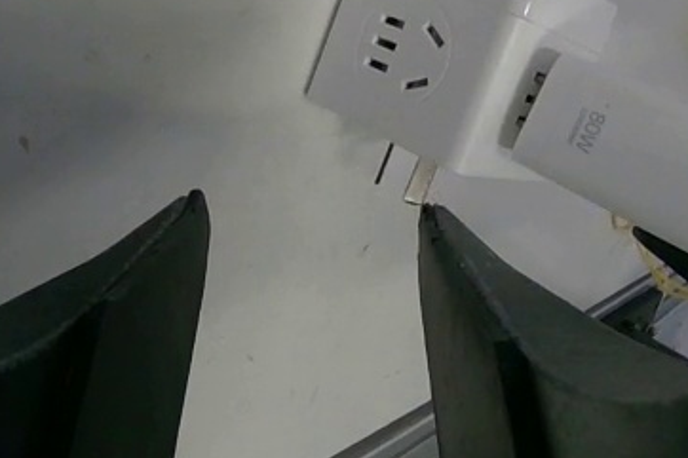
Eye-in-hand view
Sideways adjustment for the white socket block at pixel (x=411, y=57)?
Answer: 0.024 meters to the right.
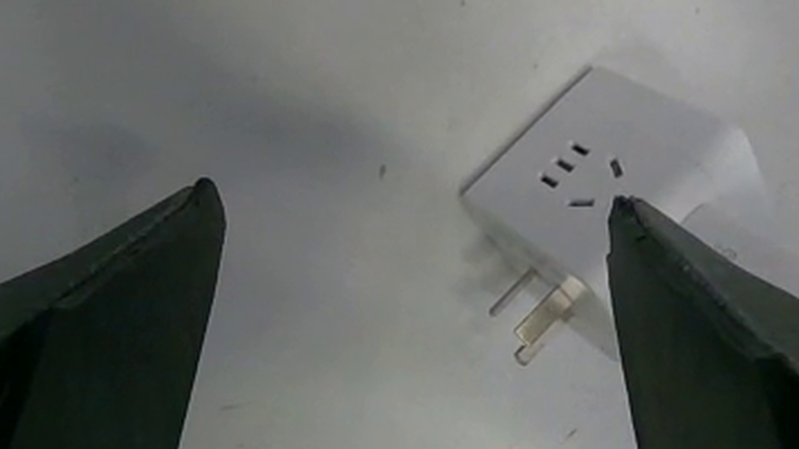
Sideways adjustment for the white adapter block at pixel (x=595, y=158)?
Answer: 0.046 meters to the right.
